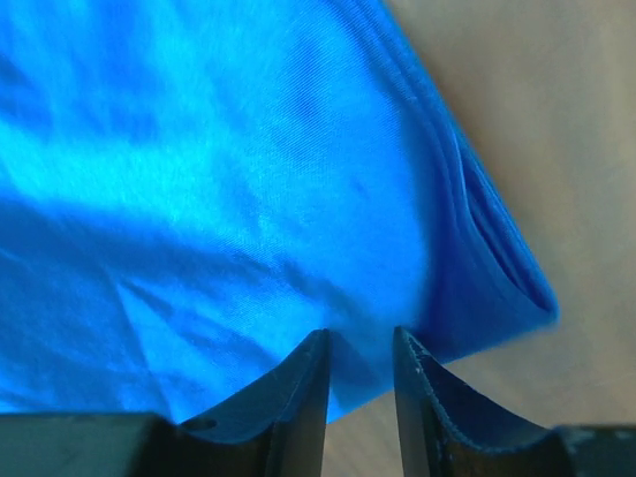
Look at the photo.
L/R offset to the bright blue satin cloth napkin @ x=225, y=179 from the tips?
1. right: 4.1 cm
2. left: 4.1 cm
2.
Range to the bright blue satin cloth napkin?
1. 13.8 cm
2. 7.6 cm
1.
